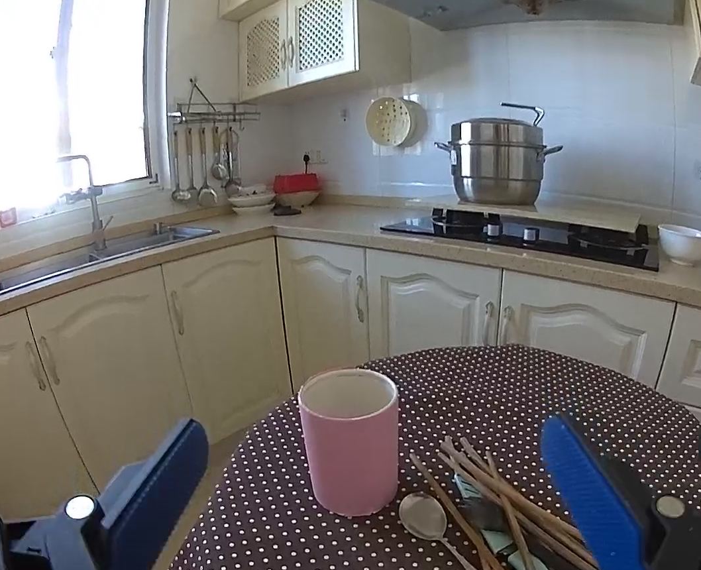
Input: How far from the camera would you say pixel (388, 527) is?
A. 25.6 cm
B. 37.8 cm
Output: A
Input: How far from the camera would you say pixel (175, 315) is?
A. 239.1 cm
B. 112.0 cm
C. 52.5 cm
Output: B
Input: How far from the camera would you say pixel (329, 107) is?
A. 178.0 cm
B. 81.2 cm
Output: A
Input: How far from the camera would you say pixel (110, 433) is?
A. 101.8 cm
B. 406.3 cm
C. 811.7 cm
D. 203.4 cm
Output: A
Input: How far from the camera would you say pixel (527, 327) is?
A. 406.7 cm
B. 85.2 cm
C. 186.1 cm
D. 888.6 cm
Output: B
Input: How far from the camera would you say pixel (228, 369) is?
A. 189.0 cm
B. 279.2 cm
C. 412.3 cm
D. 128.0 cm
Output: D
